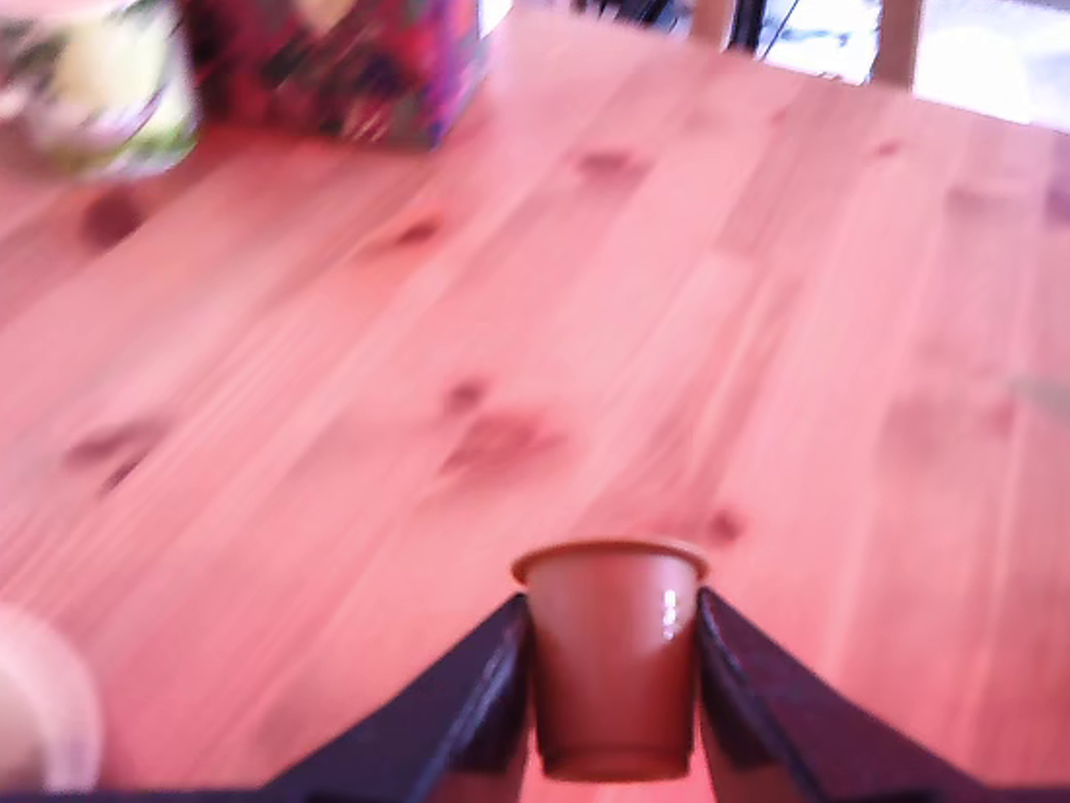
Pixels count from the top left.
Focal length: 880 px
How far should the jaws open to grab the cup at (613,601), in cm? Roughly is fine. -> 2 centimeters
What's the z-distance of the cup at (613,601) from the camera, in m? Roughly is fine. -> 0.11 meters
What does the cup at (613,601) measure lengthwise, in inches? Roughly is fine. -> 1 inch
